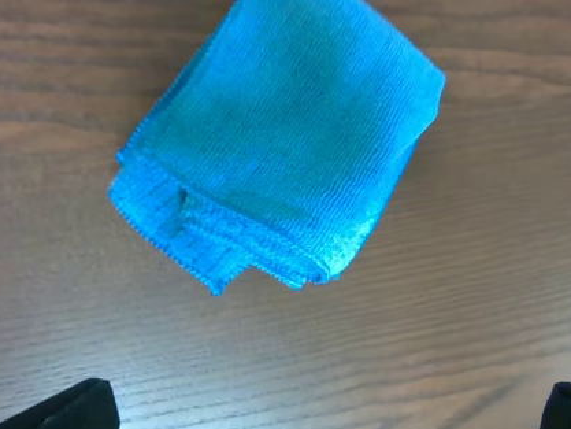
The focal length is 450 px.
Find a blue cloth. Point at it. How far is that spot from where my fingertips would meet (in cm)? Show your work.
Where the fingertips would meet: at (320, 404), depth ~ 9.5 cm
Blue cloth: at (264, 152), depth ~ 19.4 cm
Forward = object depth - fingertip depth = 19.4 - 9.5 = 9.9 cm
Right of the fingertips ~ -2.5 cm
Down from the fingertips ~ -7.5 cm
Distance = sqrt(forward**2 + right**2 + down**2) = sqrt(9.9**2 + (-2.5)**2 + (-7.5)**2) = 12.7 cm
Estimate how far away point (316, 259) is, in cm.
19.5
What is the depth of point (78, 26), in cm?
21.9
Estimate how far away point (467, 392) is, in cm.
27.6
